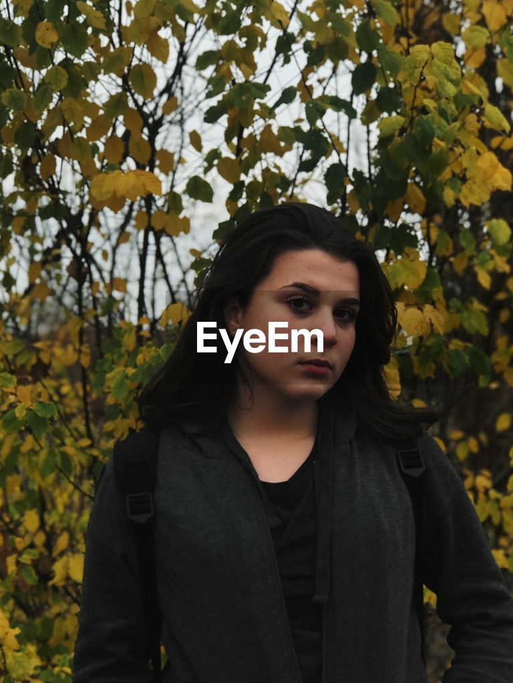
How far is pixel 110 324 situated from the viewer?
2921 mm

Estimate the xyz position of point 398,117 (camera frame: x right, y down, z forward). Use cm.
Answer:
(35, -56, 225)

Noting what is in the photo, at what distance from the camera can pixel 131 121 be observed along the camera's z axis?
2.21m

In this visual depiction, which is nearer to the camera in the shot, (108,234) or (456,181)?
(456,181)

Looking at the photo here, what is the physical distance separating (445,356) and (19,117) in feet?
4.47

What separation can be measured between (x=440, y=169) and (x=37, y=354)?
140 cm

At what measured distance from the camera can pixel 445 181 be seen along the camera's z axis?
252 cm

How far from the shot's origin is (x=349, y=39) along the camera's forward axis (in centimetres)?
236

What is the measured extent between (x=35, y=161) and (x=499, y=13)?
144cm

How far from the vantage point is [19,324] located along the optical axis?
3.44 meters

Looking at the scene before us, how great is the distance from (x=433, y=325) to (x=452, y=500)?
0.77 m

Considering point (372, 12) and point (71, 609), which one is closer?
point (372, 12)

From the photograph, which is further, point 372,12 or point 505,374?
point 505,374

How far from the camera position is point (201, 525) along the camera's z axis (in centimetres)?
149

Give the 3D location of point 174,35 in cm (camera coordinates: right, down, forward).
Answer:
(-21, -78, 229)

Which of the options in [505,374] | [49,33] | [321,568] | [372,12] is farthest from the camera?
[505,374]

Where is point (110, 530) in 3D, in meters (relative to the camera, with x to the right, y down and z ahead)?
(-0.25, 0.33, 1.56)

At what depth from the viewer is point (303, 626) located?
4.86 feet

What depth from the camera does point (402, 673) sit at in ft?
4.93

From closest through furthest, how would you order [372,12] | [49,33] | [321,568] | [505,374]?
[321,568], [49,33], [372,12], [505,374]

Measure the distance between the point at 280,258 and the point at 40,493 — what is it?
1.80 meters

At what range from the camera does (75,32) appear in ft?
6.83

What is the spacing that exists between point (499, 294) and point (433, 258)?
519mm
